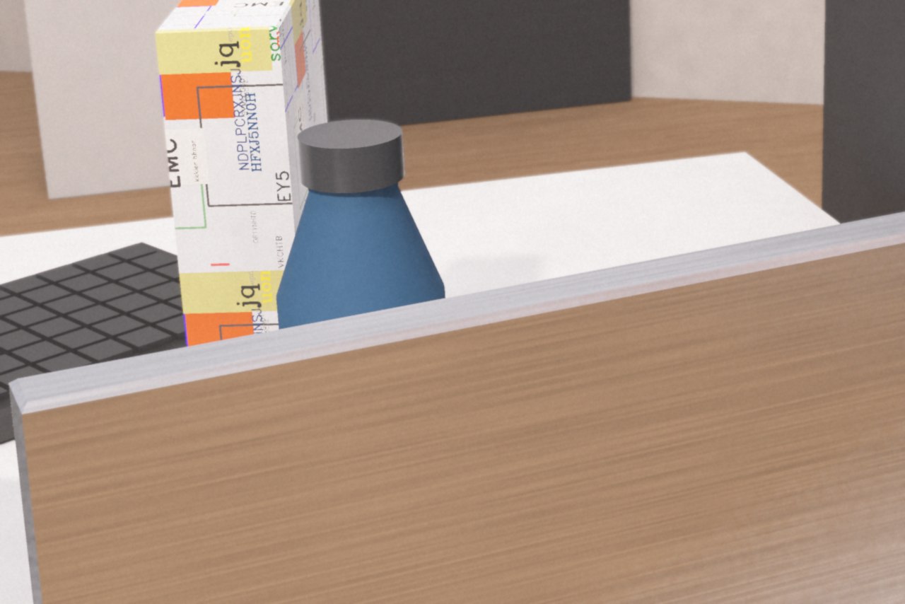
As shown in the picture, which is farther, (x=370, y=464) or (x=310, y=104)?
(x=310, y=104)

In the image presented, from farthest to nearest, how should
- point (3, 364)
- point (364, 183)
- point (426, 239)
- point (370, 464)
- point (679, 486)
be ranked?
point (426, 239)
point (3, 364)
point (364, 183)
point (679, 486)
point (370, 464)

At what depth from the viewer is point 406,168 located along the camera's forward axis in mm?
3484

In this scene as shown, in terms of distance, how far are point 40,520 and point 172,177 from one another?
36.2 centimetres

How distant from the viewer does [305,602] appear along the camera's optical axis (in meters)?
0.280

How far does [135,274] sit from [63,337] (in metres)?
0.077

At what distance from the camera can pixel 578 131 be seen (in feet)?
11.963

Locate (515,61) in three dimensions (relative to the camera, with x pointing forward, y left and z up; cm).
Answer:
(374.2, -11.7, 44.4)

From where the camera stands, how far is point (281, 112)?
23.76 inches

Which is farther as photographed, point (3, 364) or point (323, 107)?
point (3, 364)

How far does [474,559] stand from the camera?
0.288m

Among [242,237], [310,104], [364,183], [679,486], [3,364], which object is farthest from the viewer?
[3,364]

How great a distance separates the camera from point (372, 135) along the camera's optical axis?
57.6cm

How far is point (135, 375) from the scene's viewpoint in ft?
0.840

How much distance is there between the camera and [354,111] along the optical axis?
12.157ft

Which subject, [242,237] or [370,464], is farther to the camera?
[242,237]

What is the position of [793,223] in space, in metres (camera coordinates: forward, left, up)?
(0.975, -0.164, 0.038)

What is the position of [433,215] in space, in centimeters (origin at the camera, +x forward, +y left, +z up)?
(101.3, 0.9, 4.3)

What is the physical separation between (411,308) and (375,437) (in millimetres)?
18

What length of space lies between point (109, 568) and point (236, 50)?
351 mm

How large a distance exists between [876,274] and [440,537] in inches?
2.89

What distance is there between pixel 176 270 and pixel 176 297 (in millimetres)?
33

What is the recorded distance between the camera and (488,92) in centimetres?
375.1
